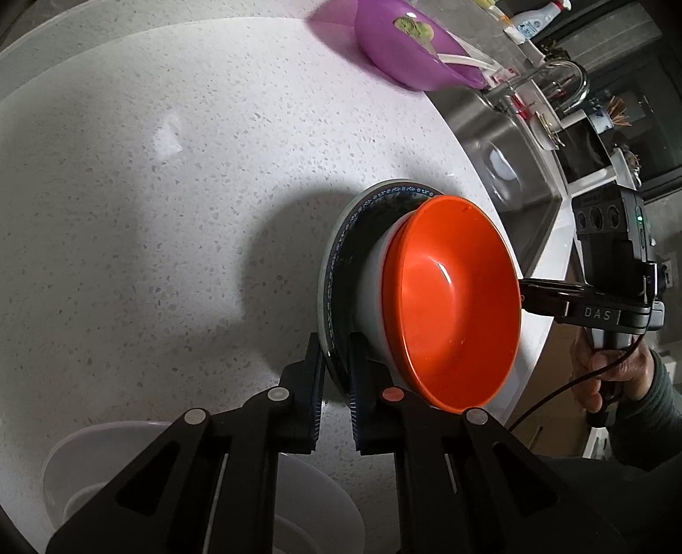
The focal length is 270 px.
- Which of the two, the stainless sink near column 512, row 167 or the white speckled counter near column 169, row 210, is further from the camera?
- the stainless sink
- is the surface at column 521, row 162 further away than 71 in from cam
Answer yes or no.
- no
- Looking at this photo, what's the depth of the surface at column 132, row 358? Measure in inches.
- approximately 4.0 in
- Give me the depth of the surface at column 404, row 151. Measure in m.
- approximately 0.229 m
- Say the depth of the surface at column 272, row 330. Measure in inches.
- approximately 5.6 in
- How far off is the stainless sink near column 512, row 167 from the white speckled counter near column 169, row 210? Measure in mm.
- approximately 1042 mm
